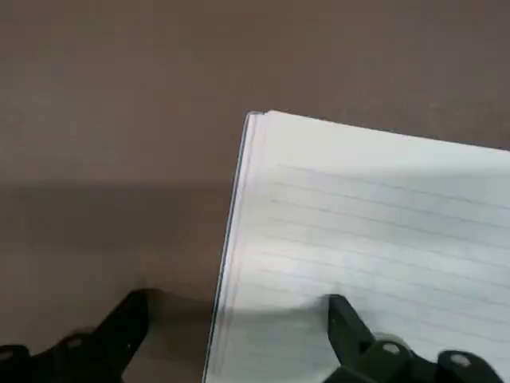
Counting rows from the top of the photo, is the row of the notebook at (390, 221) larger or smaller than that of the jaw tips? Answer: Smaller
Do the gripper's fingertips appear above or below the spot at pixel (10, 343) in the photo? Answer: Above
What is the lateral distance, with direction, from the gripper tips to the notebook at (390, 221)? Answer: Right by 67 mm
